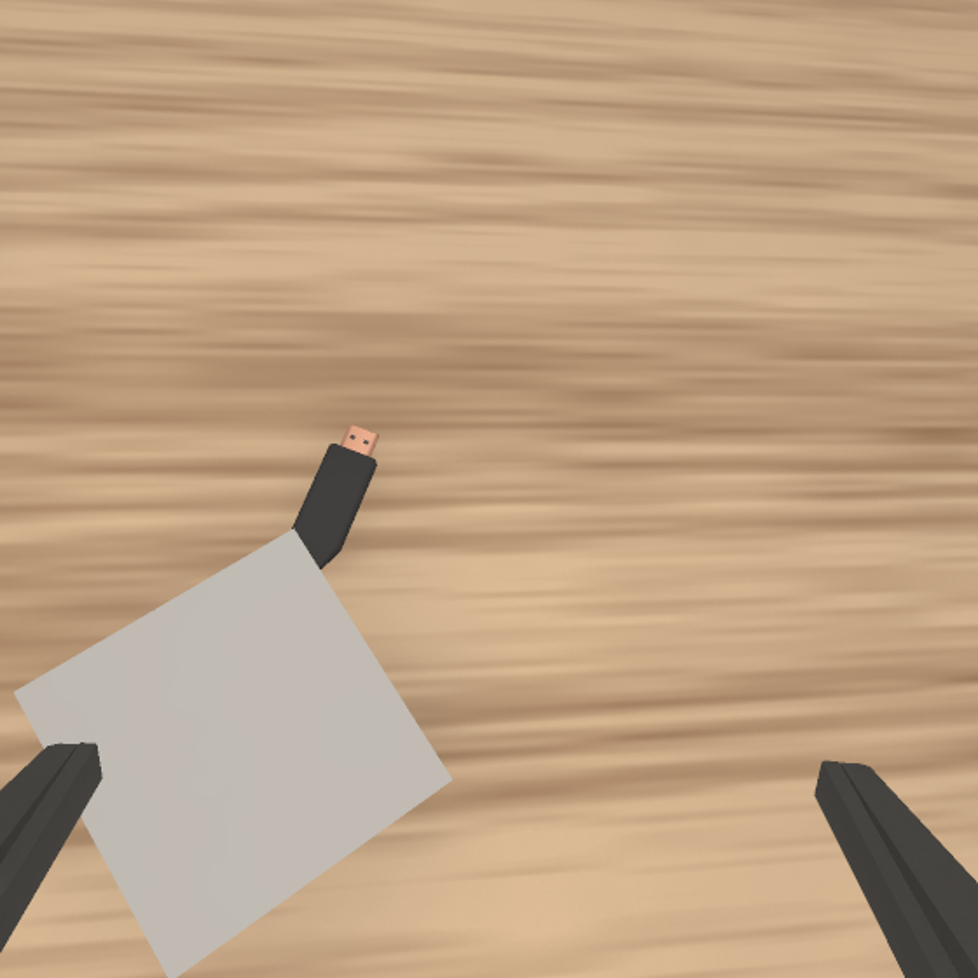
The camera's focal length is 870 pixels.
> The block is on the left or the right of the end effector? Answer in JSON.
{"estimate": "left"}
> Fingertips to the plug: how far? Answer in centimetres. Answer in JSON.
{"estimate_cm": 11.0}
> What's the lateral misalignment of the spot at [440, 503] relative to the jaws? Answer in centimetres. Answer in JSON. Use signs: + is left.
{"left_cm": 0.8}
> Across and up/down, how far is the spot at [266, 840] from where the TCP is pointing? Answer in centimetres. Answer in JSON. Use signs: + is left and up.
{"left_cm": 3.3, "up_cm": -3.2}
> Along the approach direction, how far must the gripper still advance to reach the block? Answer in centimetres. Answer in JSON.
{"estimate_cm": 2.9}
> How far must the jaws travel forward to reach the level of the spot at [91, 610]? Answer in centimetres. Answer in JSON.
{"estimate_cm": 8.6}
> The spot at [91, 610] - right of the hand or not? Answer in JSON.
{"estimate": false}
